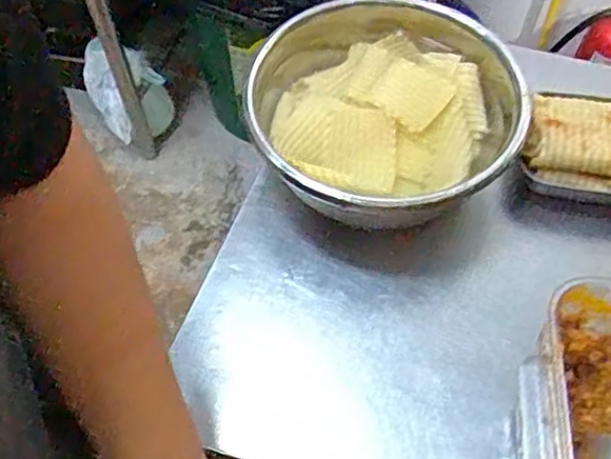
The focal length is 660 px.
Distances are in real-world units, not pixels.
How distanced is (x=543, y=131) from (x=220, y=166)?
41.16 inches

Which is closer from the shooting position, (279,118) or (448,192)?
(448,192)

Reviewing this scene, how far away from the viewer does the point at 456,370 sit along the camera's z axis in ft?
1.973

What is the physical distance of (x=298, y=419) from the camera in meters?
0.592

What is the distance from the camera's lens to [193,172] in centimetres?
161.5

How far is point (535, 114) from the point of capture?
0.677 m

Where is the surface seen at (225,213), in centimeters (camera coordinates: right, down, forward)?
(-18.9, -3.9, 154.8)

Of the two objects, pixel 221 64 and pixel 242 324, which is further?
pixel 221 64

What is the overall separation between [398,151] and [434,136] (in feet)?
0.124

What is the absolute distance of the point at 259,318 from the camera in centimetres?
63.4

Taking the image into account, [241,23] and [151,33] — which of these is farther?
[151,33]

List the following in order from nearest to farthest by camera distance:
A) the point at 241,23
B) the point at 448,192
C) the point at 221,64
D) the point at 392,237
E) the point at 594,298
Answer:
the point at 594,298 < the point at 448,192 < the point at 392,237 < the point at 241,23 < the point at 221,64

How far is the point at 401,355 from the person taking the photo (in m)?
0.612

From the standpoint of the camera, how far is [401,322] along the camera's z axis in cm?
62.9

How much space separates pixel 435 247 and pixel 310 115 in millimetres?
185

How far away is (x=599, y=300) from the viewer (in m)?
0.458

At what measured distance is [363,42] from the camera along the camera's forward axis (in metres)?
0.723

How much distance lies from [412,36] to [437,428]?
15.82 inches

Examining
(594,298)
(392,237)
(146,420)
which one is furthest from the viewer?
(392,237)

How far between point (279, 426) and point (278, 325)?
0.305ft

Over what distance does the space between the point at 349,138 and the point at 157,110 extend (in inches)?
39.35

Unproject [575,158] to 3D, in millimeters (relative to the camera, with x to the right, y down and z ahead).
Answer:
(263, -70, 659)

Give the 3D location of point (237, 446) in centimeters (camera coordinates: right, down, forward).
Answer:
(-6.0, 19.1, 58.5)
